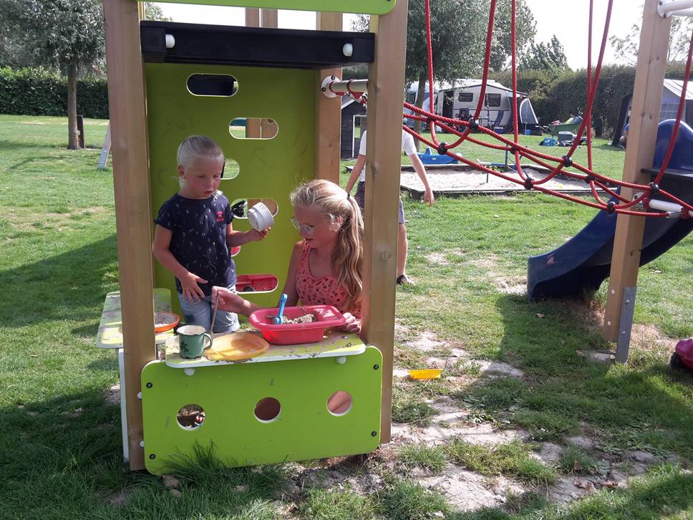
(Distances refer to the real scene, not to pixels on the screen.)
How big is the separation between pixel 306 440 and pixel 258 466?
0.23 meters

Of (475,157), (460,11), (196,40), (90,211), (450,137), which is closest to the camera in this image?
(196,40)

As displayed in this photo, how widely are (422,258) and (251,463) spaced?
14.1 ft

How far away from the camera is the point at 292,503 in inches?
98.6

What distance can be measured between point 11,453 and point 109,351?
1.29 meters

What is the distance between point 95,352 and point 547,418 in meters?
2.65

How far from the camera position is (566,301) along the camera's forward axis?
201 inches

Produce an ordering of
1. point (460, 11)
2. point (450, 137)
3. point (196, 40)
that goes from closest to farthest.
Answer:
point (196, 40) → point (460, 11) → point (450, 137)

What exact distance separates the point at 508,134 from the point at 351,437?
91.9 feet

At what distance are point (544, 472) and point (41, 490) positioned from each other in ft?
6.62

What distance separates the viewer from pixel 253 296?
418 centimetres

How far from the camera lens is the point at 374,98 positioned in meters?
2.56

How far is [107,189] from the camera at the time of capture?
10.3m

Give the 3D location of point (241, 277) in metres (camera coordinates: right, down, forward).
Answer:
(-0.68, 0.11, 4.21)

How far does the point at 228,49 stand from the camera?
2.36 meters

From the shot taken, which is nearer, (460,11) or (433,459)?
(433,459)

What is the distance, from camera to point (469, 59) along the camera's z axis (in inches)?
805

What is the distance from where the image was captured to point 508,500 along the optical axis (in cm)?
259

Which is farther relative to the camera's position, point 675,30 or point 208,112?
point 675,30

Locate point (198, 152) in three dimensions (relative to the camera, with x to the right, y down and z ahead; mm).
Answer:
(-694, -502, 3061)

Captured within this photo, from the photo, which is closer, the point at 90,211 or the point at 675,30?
the point at 90,211

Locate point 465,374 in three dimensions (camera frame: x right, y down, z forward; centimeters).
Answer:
(70, 68, 385)

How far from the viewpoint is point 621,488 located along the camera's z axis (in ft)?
8.80
